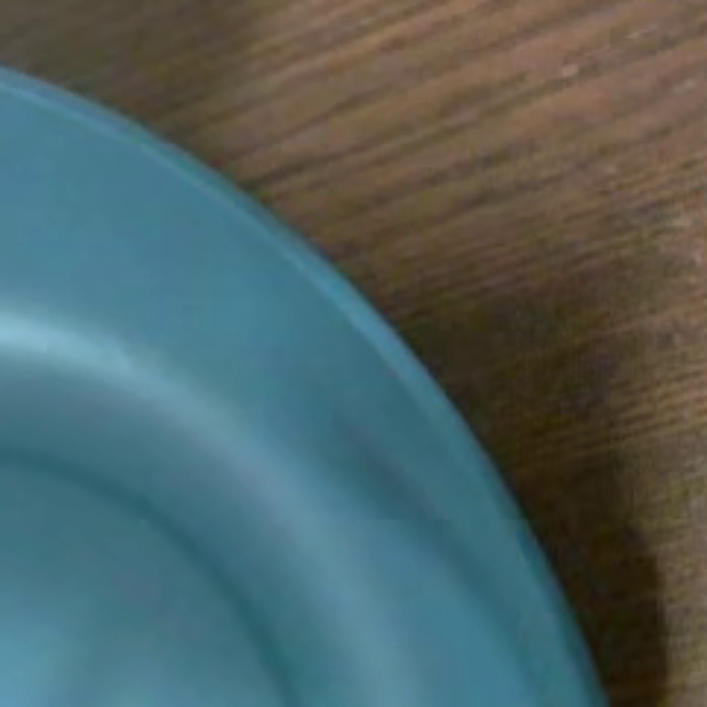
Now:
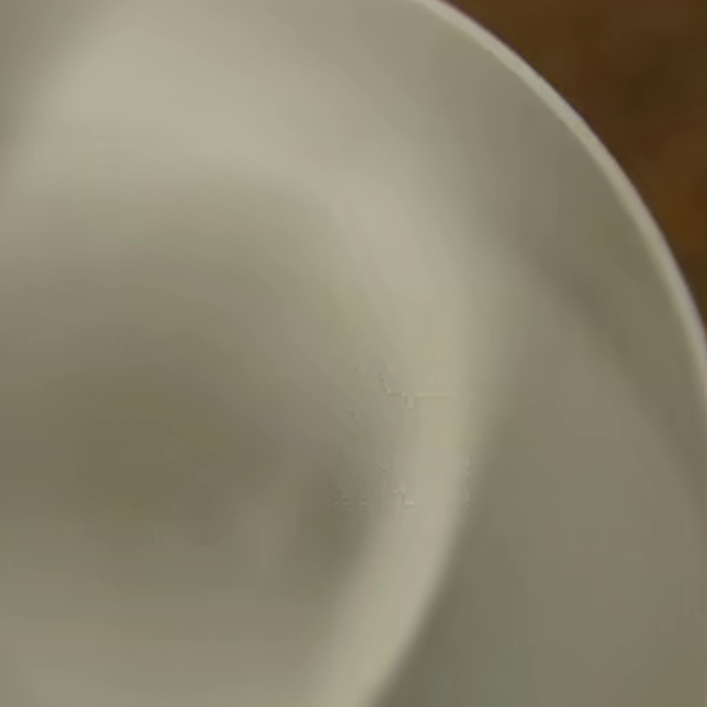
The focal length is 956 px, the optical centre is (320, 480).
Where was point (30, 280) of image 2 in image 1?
out of view
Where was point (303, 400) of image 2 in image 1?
out of view
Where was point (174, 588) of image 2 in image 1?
out of view
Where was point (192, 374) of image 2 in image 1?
out of view
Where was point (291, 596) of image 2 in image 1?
out of view
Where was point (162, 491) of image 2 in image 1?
out of view
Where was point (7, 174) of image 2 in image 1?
out of view
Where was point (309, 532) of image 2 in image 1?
out of view
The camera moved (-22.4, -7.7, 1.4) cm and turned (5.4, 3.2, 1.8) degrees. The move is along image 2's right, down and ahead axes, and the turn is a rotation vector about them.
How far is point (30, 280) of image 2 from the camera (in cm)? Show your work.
Match in image 1: out of view, so can't triangulate
Depth by eye: about 20.0 cm
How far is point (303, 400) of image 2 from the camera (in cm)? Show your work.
Match in image 1: out of view, so can't triangulate
Depth by eye: about 18.4 cm
